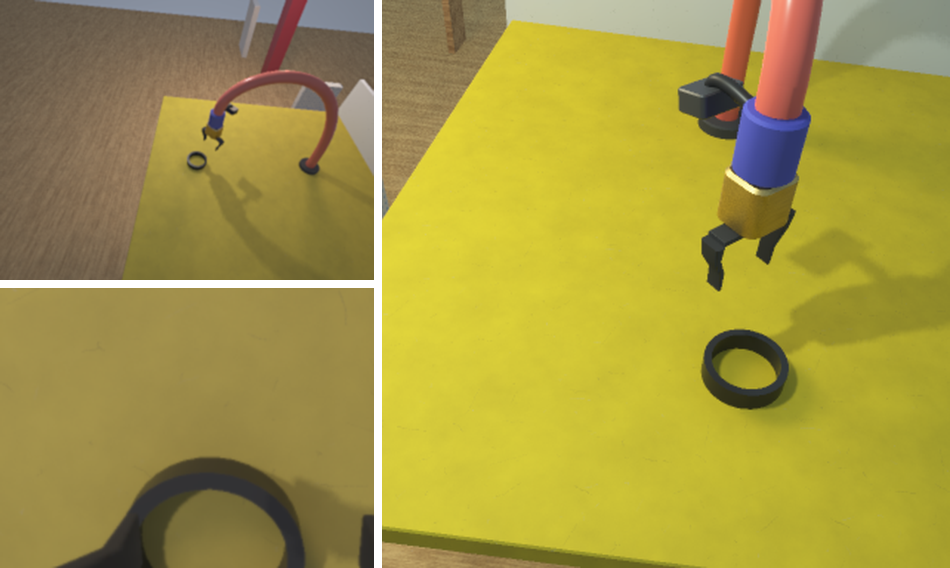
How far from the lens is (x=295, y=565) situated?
0.253m

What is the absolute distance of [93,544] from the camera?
11.43 inches

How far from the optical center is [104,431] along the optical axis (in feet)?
0.895

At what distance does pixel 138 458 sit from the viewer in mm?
274

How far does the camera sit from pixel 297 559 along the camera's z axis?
252mm
